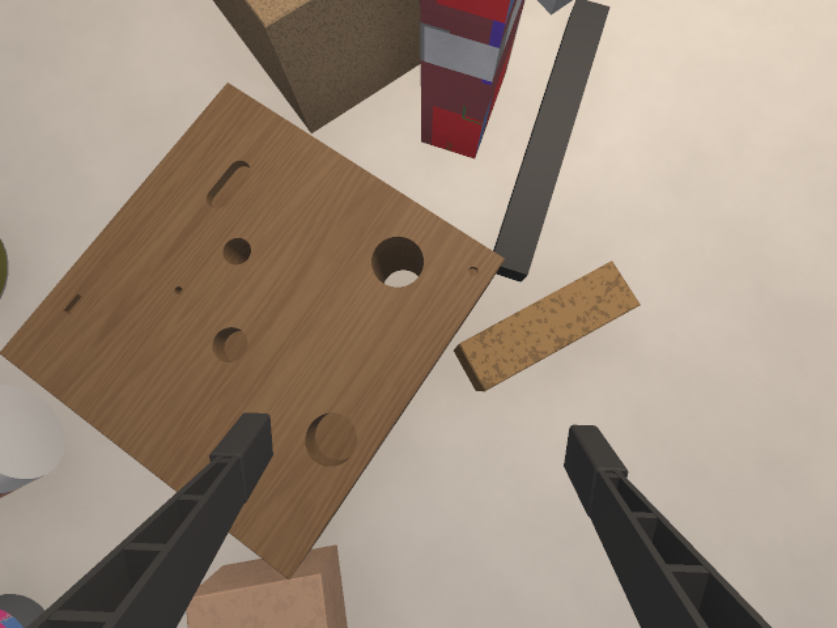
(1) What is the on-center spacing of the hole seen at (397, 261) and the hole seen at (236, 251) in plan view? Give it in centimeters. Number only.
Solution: 8.1
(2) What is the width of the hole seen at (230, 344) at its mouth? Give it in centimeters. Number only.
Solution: 1.7
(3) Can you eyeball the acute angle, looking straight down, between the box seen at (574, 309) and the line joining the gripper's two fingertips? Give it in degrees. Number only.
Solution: 30
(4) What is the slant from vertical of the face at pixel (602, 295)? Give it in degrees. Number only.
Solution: 90
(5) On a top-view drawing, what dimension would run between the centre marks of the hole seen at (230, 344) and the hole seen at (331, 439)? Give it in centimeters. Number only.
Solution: 6.7
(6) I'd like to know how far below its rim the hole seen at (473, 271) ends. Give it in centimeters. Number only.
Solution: 0.3
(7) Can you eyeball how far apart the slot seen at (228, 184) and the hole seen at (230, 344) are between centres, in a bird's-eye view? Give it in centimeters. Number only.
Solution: 8.4
